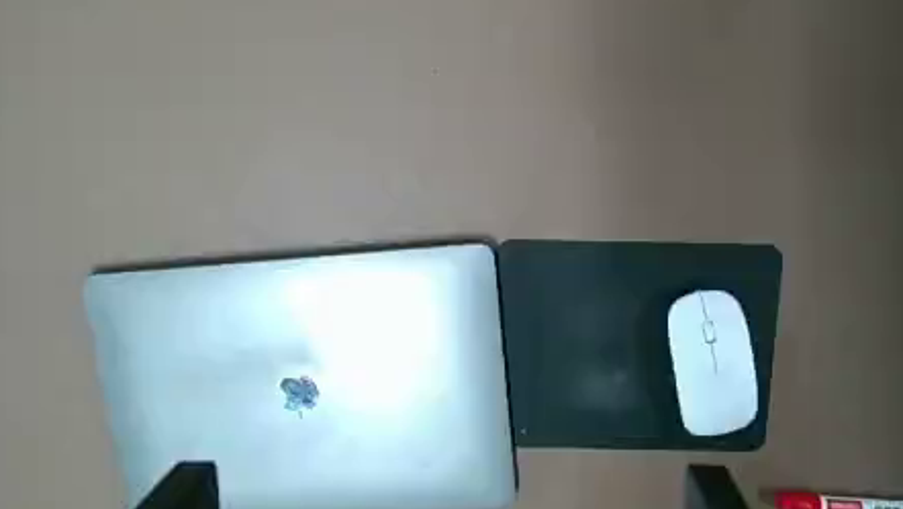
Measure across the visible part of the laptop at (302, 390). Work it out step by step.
Real size ~ 30.4 cm
Edges: (109, 406), (502, 375)
Size in pixels = sqrt((502 - 109)**2 + (406 - 375)**2) = 394 px
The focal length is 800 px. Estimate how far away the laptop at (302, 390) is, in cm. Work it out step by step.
Depth = focal length * real size / size in pixels = 800 * 30.4 / 394 = 61.7 cm
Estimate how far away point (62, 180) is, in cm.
57.7
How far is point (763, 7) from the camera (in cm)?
54.7
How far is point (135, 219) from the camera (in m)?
0.582
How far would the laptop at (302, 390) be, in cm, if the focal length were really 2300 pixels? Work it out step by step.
Depth = focal length * real size / size in pixels = 2300 * 30.4 / 394 = 177.5 cm
